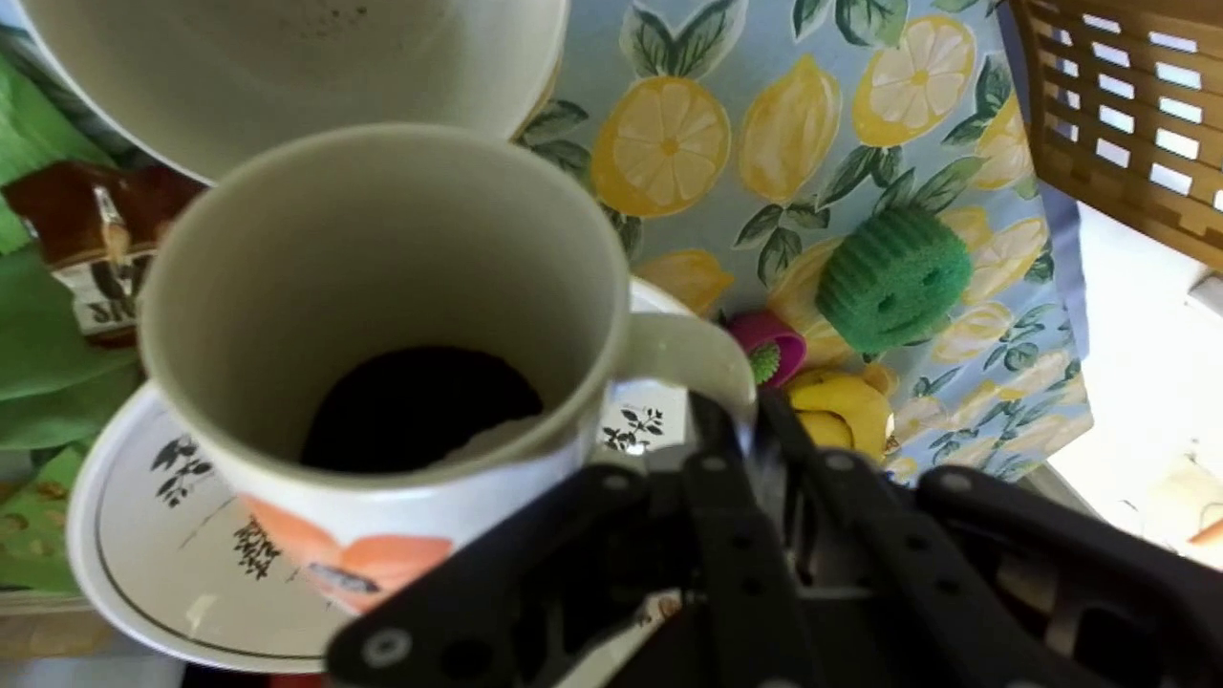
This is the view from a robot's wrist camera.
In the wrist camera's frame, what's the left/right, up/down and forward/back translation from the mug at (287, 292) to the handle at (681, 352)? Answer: 9.1 centimeters to the right, then 1.4 centimeters down, then 0.5 centimeters back.
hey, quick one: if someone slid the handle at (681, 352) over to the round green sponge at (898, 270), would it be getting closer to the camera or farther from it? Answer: Farther.
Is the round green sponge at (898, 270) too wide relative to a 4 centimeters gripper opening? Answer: Yes.
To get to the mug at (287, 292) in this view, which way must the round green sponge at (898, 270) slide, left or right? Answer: Left.
